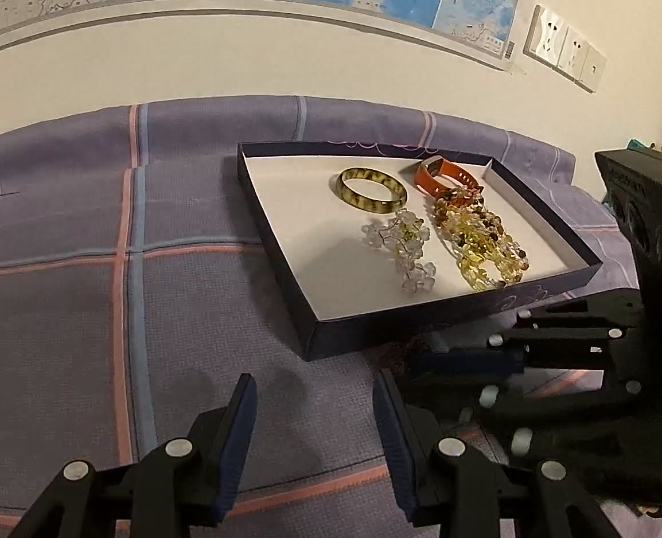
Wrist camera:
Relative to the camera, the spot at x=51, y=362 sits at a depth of 0.130 m.
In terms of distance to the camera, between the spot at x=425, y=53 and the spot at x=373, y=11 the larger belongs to the spot at x=425, y=53.
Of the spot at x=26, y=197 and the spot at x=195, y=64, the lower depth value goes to the spot at x=26, y=197.
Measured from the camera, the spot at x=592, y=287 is 0.288 m away.
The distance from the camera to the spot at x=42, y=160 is 0.250 m.
